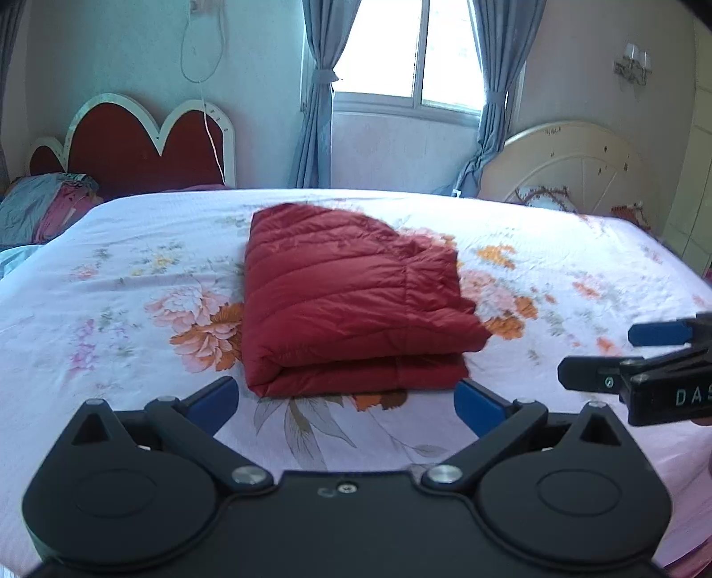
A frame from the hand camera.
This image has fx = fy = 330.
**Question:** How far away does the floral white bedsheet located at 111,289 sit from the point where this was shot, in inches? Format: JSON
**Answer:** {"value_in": 15.0}

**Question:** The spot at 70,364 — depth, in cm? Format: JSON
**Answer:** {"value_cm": 26.4}

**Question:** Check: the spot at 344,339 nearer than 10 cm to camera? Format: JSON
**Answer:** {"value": false}

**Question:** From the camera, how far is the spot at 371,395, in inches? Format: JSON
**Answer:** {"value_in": 11.5}

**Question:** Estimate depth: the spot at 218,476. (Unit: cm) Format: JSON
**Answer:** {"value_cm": 6.0}

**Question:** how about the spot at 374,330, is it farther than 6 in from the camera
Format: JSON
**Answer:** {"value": true}

